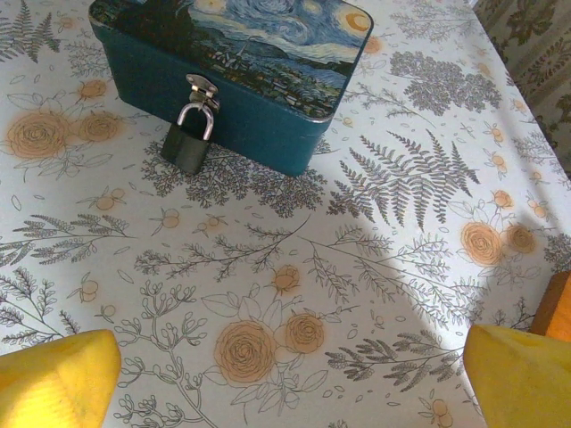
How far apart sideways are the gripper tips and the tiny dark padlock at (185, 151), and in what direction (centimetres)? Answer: 7.5 cm to the left
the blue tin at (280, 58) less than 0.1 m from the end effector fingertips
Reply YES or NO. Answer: NO
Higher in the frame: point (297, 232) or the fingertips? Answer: point (297, 232)
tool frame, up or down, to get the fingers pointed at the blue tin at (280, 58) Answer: up
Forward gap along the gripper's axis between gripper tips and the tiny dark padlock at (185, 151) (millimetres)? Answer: 182 mm
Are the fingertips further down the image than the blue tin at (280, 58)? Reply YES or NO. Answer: YES
